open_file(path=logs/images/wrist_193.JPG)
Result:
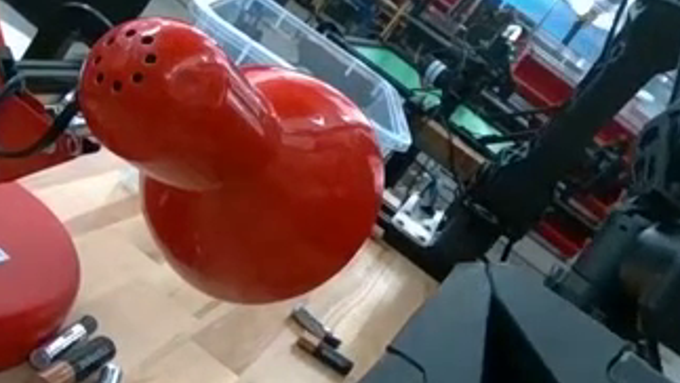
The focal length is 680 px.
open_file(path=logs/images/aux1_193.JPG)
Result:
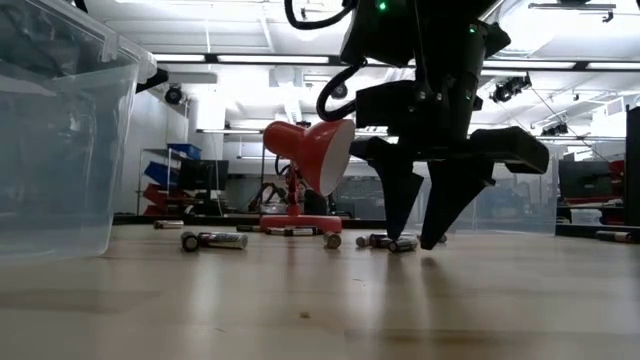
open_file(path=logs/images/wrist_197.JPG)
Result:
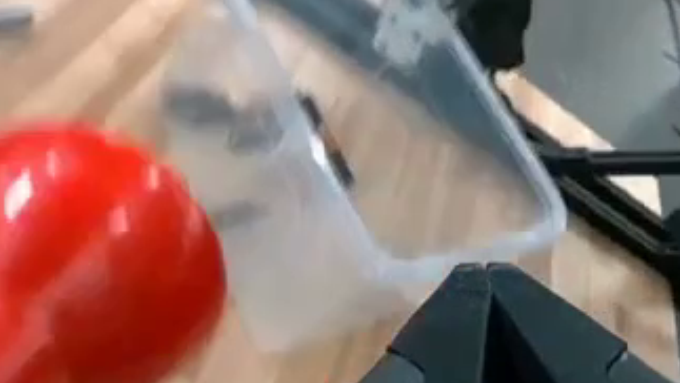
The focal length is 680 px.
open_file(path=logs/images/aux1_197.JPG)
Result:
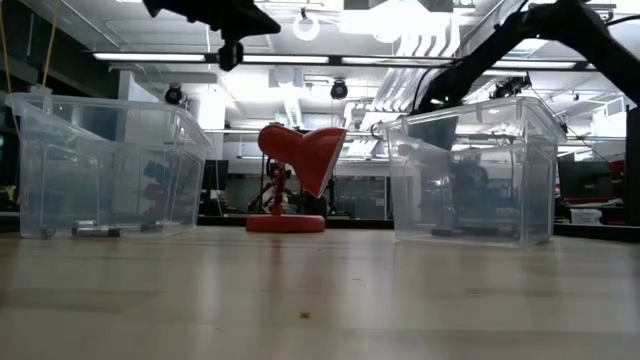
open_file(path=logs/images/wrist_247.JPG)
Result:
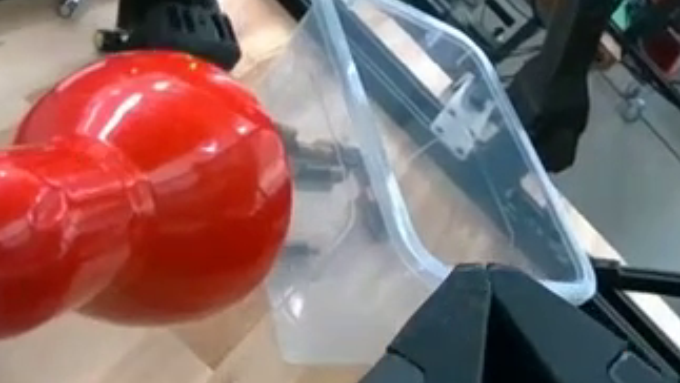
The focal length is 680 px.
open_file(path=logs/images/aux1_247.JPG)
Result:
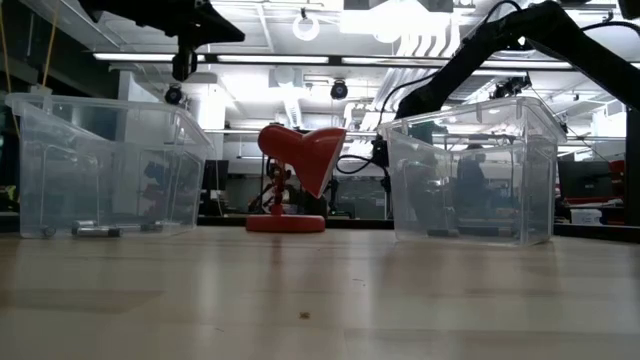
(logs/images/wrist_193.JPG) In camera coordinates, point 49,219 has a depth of 15.7 inches.
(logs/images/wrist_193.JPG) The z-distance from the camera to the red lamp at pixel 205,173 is 10.7 inches.
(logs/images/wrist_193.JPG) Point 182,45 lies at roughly 9.7 inches from the camera.
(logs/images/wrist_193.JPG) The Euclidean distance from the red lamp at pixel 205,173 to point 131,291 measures 7.3 inches.
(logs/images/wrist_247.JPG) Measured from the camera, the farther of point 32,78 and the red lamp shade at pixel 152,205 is point 32,78.
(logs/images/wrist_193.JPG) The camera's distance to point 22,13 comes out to 124.3 inches.
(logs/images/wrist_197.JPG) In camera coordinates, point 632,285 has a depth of 28.1 inches.
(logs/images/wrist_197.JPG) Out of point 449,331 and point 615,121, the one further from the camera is point 615,121.
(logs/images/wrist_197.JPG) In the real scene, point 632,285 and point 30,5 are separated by 24.4 inches, point to point.
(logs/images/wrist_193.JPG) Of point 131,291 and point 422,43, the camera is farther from point 422,43.
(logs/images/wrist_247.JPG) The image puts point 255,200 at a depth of 10.8 inches.
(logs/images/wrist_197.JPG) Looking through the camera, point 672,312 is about 28.6 inches away.
